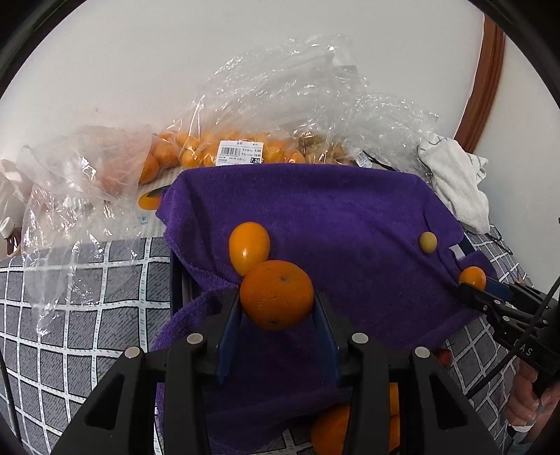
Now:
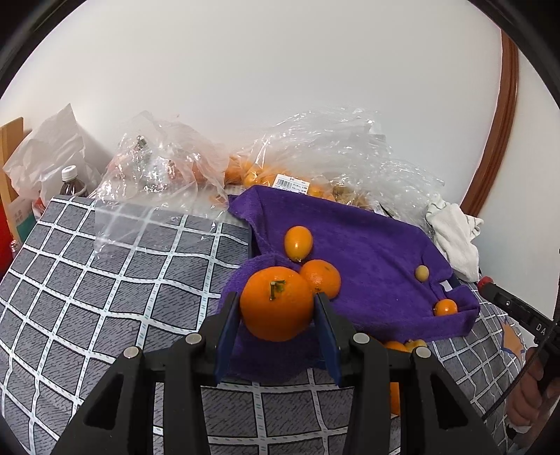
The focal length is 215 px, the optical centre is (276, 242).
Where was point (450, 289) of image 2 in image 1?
[463, 256]
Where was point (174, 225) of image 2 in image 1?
[99, 263]
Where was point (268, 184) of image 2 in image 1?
[210, 159]
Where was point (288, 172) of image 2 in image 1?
[235, 134]
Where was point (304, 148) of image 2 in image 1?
[251, 99]
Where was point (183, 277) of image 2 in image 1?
[114, 341]
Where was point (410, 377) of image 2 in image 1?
on the gripper
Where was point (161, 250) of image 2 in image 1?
[91, 303]
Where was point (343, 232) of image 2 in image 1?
[318, 201]
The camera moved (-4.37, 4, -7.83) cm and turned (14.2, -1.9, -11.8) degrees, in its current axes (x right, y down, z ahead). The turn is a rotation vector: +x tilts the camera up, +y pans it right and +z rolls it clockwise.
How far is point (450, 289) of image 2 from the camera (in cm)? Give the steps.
In image 1: (463, 256)
Lens distortion: too large to triangulate
Depth by eye ≈ 26.0 cm
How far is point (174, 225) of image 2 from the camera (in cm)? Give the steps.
In image 1: (99, 263)
Lens distortion: too large to triangulate
Depth by eye ≈ 22.2 cm
